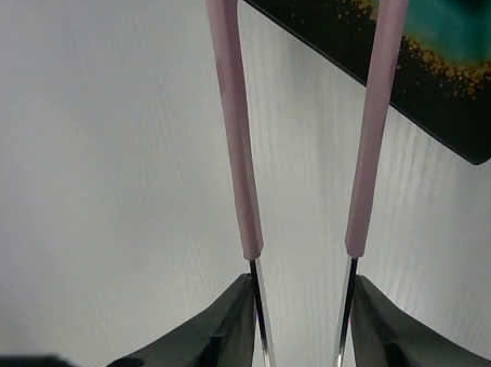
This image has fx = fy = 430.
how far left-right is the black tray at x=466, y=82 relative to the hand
Right by 6.6 cm
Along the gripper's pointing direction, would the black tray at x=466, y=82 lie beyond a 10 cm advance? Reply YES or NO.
NO
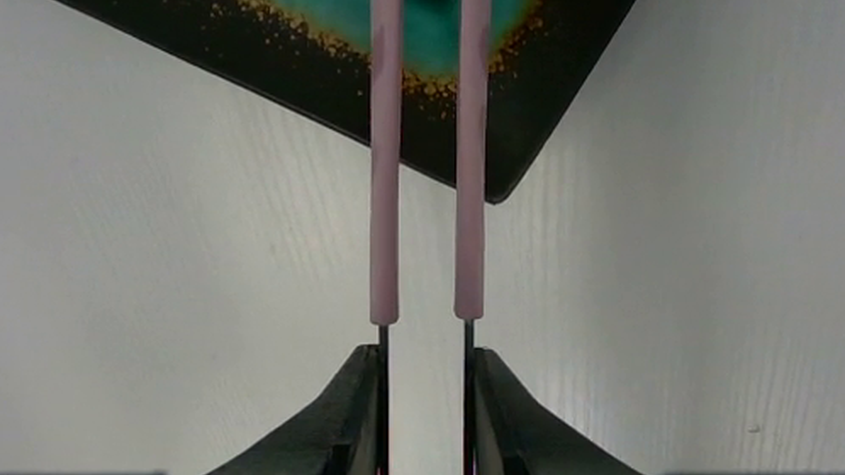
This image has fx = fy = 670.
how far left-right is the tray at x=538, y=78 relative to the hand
Right by 3.2 cm
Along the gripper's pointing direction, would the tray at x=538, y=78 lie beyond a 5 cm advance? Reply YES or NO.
YES
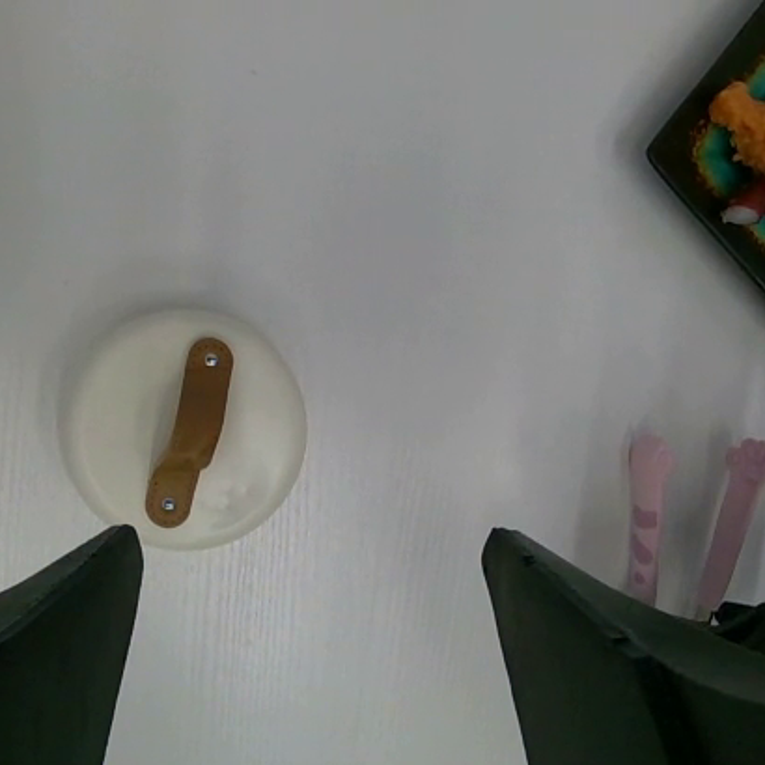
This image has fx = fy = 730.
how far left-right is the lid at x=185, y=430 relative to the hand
Left by 5.6 cm
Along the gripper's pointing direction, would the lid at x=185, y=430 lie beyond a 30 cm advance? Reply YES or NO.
NO
